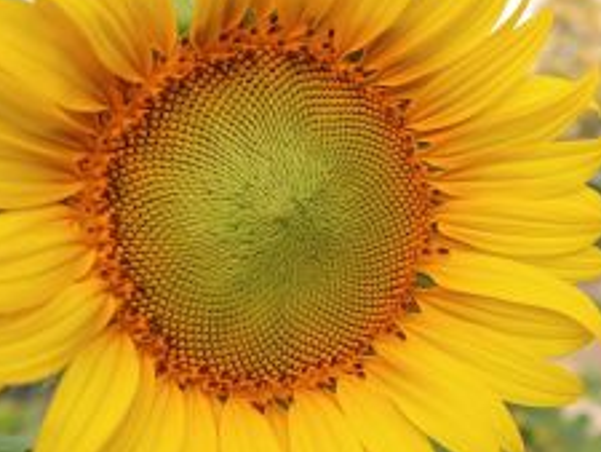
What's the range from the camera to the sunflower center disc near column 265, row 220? 43.1 centimeters
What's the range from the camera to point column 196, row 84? 42.8 centimeters
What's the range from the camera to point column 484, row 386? 43.3 centimeters
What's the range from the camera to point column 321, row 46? 43.9 centimeters
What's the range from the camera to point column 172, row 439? 40.9 centimeters
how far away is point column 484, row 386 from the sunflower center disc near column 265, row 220 8.1 centimeters
